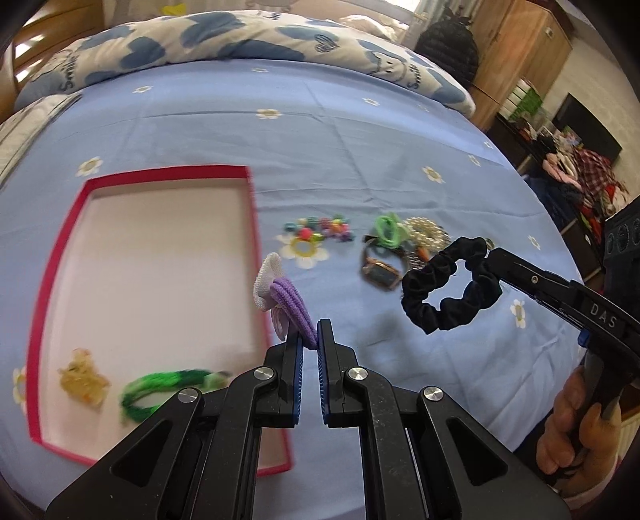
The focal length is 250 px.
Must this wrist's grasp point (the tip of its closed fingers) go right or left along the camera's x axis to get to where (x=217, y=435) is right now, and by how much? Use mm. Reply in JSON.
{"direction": "left", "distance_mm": 23}

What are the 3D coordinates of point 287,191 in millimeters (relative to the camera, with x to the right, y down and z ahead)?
(-26, -86, 286)

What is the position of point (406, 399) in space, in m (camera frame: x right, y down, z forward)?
(0.032, 0.045, 0.068)

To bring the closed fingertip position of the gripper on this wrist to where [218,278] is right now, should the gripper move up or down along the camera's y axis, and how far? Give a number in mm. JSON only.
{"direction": "up", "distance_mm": 22}

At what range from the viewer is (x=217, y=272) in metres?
0.21

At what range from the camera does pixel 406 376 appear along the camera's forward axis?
18.9 centimetres

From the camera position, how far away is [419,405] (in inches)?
2.47

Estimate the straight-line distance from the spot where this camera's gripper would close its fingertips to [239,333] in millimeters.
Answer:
76

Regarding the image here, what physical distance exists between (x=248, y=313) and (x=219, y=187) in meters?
0.16

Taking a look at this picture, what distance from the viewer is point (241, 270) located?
0.21 metres

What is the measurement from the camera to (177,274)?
0.20m

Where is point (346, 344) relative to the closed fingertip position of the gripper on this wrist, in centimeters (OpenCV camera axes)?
(3.2, 3.3, 6.7)

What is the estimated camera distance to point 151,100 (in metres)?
0.35

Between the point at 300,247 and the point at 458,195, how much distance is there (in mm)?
355

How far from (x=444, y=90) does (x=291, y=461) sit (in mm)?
1282

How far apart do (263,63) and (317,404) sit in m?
0.83

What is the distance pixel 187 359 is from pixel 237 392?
118mm

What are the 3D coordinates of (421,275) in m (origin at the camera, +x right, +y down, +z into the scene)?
(0.085, 0.009, 0.173)

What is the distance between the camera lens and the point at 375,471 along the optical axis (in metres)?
0.04

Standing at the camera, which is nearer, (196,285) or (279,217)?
(196,285)

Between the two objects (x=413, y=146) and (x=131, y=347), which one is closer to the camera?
(x=131, y=347)

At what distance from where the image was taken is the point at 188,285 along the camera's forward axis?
19.3 centimetres

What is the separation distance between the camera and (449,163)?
18.79 inches

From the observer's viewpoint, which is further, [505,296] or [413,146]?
[413,146]

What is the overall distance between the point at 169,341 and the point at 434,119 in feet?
3.02

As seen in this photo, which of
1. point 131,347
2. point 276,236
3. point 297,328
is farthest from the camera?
point 276,236

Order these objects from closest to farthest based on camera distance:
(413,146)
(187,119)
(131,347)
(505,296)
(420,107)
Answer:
(131,347)
(505,296)
(187,119)
(413,146)
(420,107)
